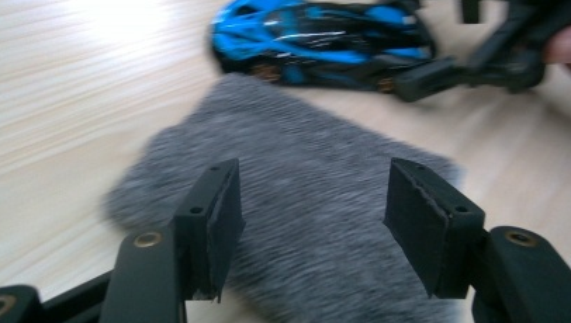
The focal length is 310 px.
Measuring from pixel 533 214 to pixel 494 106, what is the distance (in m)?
0.092

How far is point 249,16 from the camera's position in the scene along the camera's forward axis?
19.6cm

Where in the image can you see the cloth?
[304, 135]

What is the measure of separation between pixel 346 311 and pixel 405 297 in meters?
0.025

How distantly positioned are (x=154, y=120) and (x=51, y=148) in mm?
49

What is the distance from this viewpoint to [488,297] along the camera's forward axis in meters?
0.063

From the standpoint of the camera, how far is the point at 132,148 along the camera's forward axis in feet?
0.508

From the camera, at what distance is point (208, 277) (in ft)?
0.230

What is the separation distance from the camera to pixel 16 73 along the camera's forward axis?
16.2 cm

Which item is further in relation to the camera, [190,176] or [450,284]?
[190,176]

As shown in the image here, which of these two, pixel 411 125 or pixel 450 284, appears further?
pixel 411 125

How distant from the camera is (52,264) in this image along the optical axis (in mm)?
122

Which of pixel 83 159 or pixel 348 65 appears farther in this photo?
pixel 348 65

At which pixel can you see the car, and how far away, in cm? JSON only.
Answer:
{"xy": [318, 40], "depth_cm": 19.0}

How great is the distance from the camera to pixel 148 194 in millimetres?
142

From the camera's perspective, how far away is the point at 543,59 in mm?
172

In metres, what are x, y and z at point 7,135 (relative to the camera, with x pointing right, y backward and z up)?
(-0.132, -0.145, 0.012)

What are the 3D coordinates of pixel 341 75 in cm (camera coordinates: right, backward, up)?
(3.6, -19.8, 5.6)

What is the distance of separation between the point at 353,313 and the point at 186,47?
18.3 centimetres
